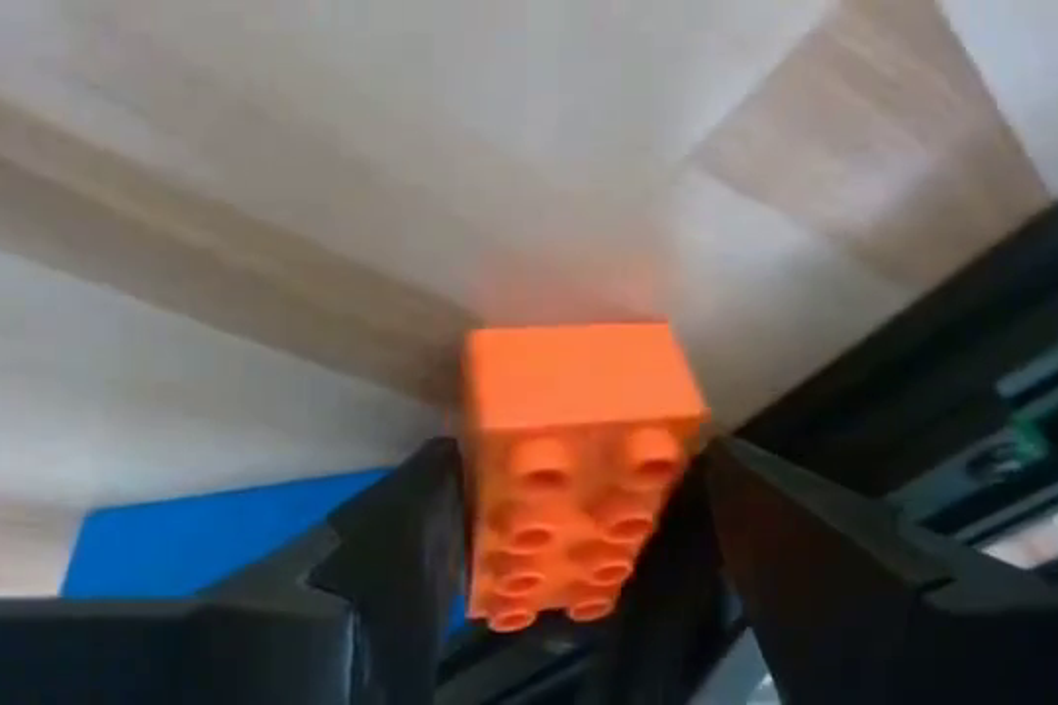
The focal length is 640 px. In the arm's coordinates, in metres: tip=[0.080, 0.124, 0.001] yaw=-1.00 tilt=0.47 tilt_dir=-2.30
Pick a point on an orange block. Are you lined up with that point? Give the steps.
Orange block: at (586, 404)
Spot straight below the gripper: (599, 464)
Gap right in the image ≈ -0.004 m
Gap up in the image ≈ 0.023 m
Image right, in the arm's axes = (cos(yaw), sin(yaw)) = (cos(-1.00), sin(-1.00)) = (0.540, -0.841)
Image up, in the arm's axes = (-sin(yaw), cos(yaw)) = (0.841, 0.540)
Move = gap right × image right + gap up × image up = -0.004 × (0.540, -0.841) + 0.023 × (0.841, 0.540) = (0.017, 0.016) m
Target = tip + move = (0.080, 0.124) + (0.017, 0.016) = (0.097, 0.140) m
Length of the move = √(0.017² + 0.016²) = 0.023 m
Lined up (within 0.02 m)? 0.023 ≥ 0.02, so no
